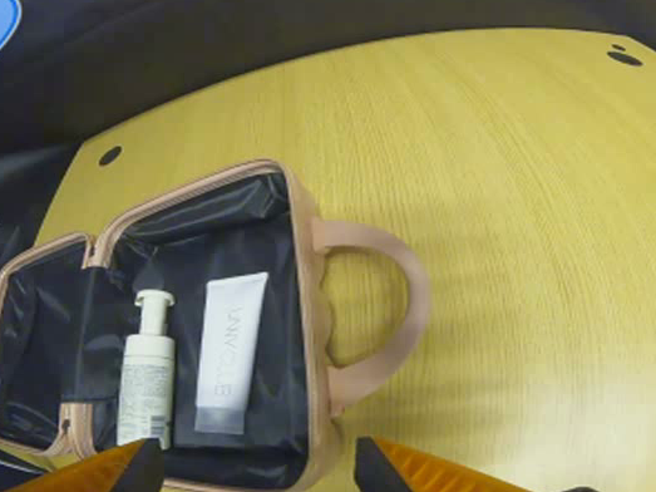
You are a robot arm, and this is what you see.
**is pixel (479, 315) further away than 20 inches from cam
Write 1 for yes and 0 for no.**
0

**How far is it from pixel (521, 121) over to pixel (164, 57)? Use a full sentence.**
The actual distance between pixel (521, 121) and pixel (164, 57) is close to 20.1 inches.

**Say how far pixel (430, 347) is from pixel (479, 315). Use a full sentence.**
The vector from pixel (430, 347) to pixel (479, 315) has a length of 1.9 inches.

